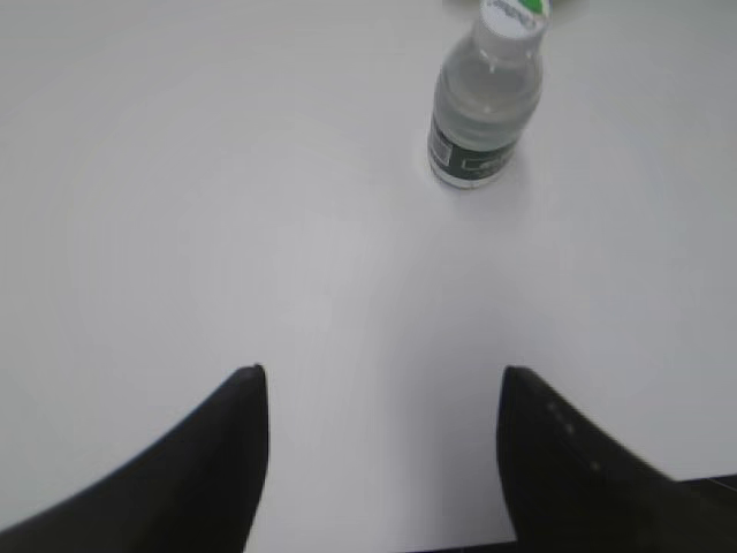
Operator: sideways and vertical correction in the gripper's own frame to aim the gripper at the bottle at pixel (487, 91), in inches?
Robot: 2 in right, 2 in up.
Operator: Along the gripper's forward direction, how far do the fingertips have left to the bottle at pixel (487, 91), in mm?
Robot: 206 mm.
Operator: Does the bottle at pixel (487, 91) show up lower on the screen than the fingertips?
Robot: No.
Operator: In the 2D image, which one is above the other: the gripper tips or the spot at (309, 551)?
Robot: The gripper tips.
